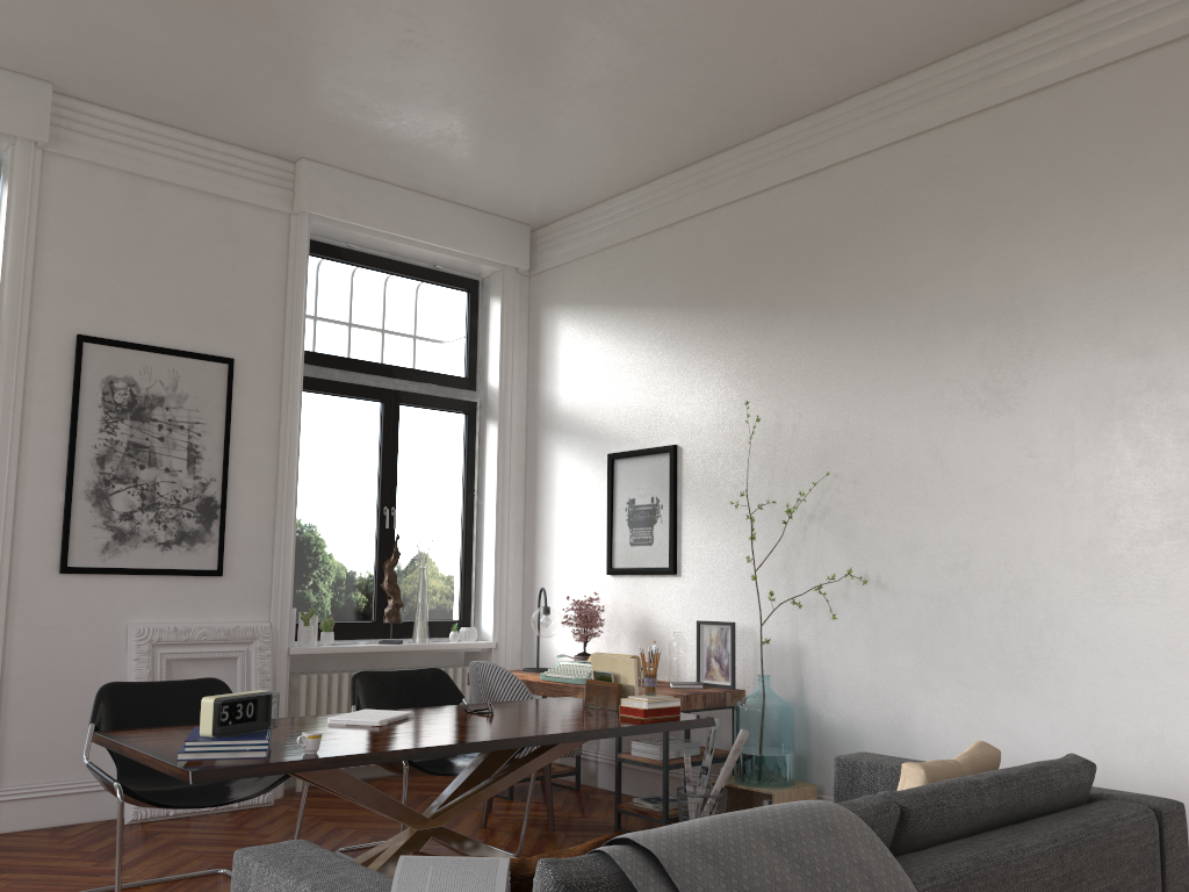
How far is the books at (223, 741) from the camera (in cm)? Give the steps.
Endpoints: (187, 736), (269, 738)
True span ≈ 26.7 cm
Span in pixels = √((269 - 187)² + (738 - 736)²) = 82 px
Focal length ≈ 1030 px
Distance from the camera = focal length × true span / span in pixels = 1030 × 26.7 / 82 = 335.4 cm
